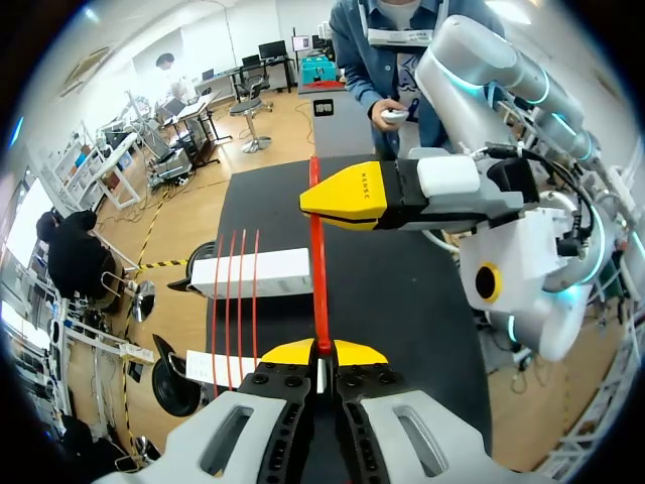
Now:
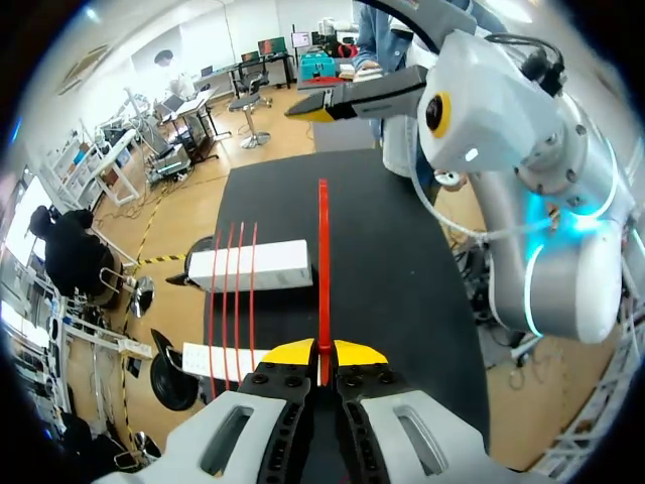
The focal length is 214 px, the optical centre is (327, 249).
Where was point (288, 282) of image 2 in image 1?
[290, 290]
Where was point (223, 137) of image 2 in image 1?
[224, 141]
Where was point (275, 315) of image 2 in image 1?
[278, 322]
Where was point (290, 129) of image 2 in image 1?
[291, 134]
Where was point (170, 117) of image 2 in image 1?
[172, 121]
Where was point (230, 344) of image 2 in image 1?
[233, 351]
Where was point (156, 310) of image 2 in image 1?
[158, 315]
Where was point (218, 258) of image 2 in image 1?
[220, 265]
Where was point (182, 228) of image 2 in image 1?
[184, 233]
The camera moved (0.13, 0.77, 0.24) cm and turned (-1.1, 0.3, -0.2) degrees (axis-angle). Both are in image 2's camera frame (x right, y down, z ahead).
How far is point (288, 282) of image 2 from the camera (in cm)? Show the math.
Same point in image 1: (290, 290)
Lens distortion: small
Without the rotation = (290, 290) rotated by (1.1, -0.3, 0.2) degrees = (289, 286)
Shift in y = 286 − 282 = 4 px, too small to triangulate
Depth by eye ≈ 47.4 cm
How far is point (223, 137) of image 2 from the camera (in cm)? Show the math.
Same point in image 1: (224, 141)
Lens distortion: too large to triangulate
Depth by eye ≈ 242.3 cm
